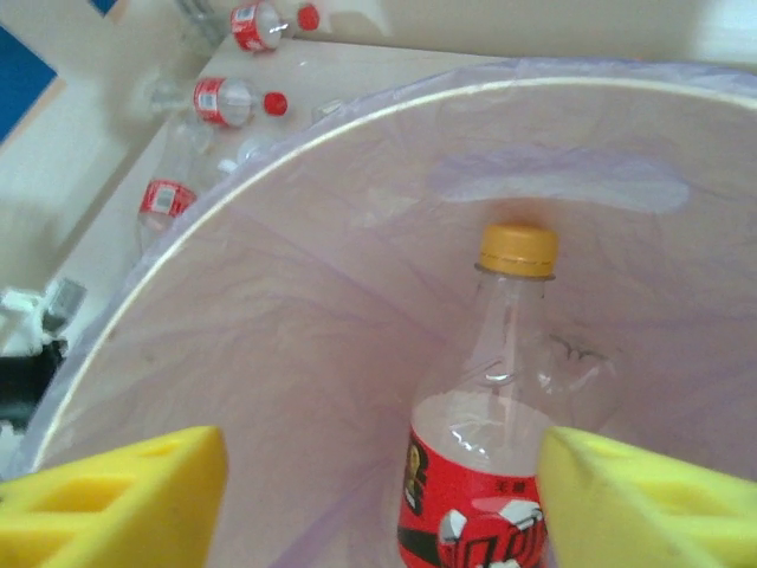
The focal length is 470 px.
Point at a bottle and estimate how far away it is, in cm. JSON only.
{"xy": [225, 101], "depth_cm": 61.8}
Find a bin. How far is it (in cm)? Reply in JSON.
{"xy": [285, 320], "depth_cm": 21.9}
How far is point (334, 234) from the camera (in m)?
0.199
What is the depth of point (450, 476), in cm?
18.9
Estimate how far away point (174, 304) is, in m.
0.170
